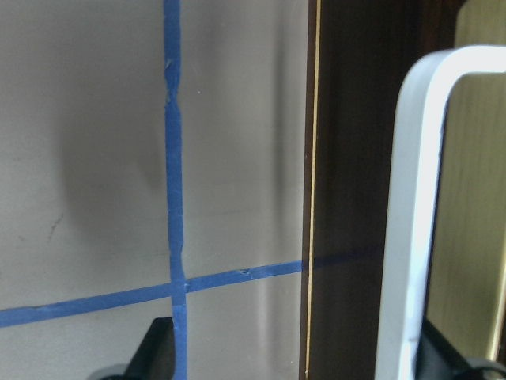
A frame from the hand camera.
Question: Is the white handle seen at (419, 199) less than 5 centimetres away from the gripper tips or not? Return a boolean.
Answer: False

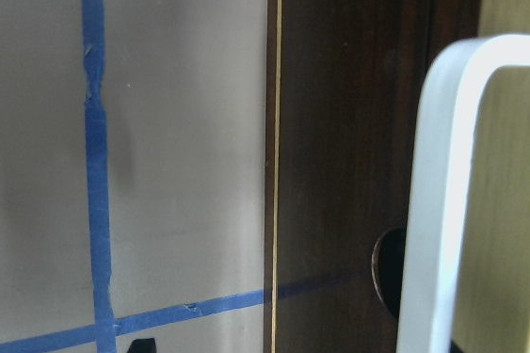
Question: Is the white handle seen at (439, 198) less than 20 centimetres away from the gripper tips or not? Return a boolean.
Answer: True

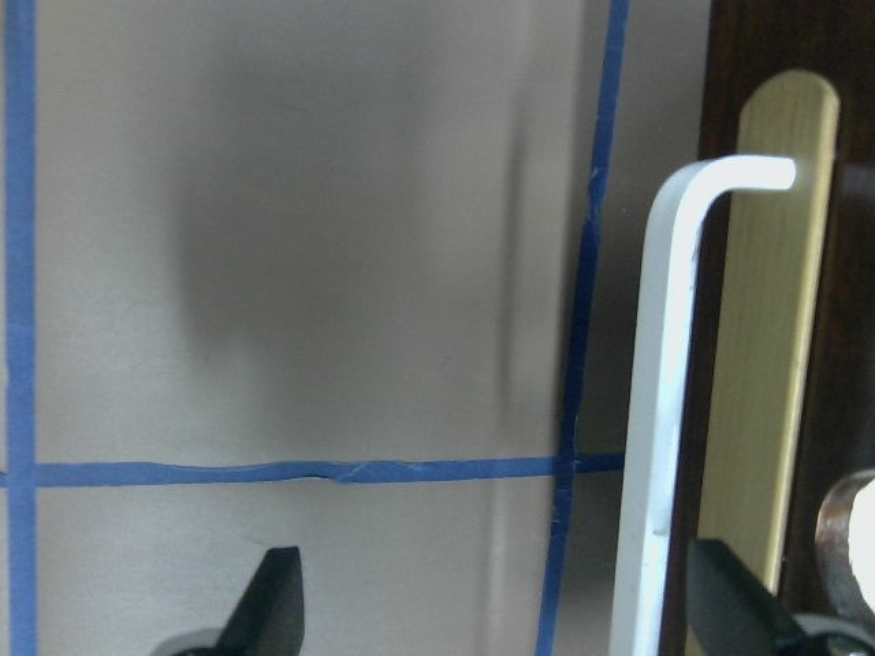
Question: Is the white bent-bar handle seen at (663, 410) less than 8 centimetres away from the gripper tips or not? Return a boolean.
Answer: True

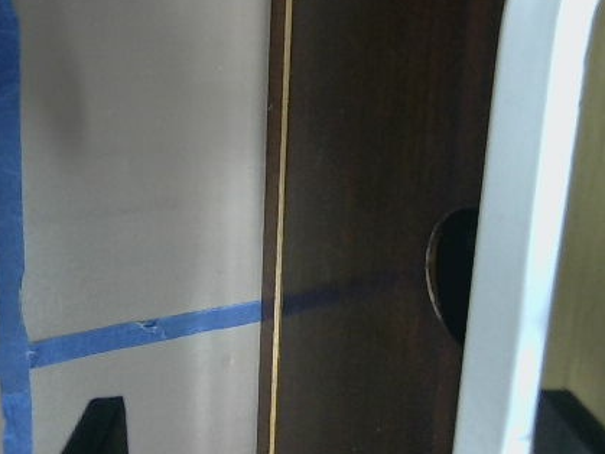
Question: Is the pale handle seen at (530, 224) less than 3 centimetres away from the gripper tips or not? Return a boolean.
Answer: False

